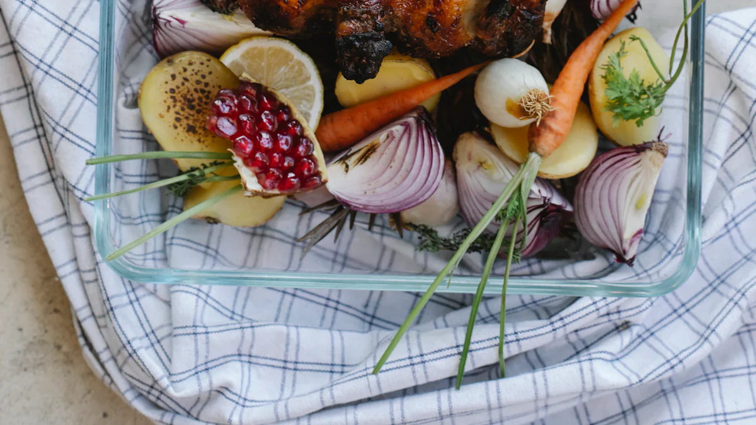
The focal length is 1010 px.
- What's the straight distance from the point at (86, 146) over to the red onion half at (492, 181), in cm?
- approx. 23.5 cm
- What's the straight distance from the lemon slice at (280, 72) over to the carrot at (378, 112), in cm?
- approx. 5.9 cm
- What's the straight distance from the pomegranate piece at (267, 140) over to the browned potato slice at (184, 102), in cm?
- approx. 5.8 cm
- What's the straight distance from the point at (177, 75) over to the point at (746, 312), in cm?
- approx. 36.4 cm
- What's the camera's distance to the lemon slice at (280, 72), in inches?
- approx. 22.0 in
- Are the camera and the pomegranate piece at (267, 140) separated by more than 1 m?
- nope
